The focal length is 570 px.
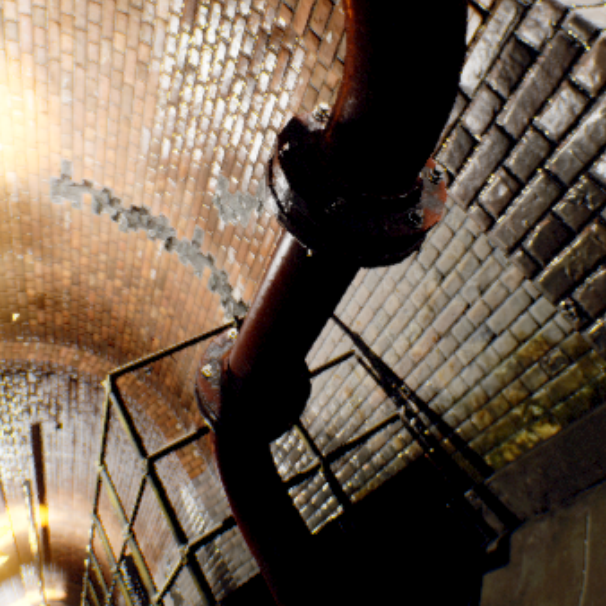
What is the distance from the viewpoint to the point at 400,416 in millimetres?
3659

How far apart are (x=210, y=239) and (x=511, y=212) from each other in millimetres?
3339

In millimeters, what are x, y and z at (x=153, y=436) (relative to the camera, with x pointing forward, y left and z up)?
(8120, 2022, -1720)

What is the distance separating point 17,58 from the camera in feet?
12.6

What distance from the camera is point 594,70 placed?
1.32 meters

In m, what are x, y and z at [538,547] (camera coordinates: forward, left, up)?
(2.66, -0.99, -1.00)

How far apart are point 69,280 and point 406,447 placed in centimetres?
406

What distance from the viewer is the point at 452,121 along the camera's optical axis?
5.55 ft

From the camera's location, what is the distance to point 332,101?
3040 mm

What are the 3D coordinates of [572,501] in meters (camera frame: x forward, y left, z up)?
(2.62, -1.13, -0.80)

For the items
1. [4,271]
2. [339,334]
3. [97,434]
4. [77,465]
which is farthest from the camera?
[77,465]

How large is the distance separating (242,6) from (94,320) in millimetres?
4470

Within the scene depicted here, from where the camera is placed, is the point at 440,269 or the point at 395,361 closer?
the point at 440,269

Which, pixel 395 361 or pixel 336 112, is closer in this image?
pixel 336 112

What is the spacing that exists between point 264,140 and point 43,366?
4943mm

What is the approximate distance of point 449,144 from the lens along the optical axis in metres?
1.74

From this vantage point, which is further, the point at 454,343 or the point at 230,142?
the point at 230,142

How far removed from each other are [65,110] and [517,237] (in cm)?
379

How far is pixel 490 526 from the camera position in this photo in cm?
319

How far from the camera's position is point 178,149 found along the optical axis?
4231 mm

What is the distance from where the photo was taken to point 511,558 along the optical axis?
111 inches

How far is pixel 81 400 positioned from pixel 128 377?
1582mm

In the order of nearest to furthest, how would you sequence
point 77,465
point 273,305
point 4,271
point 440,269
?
point 273,305
point 440,269
point 4,271
point 77,465
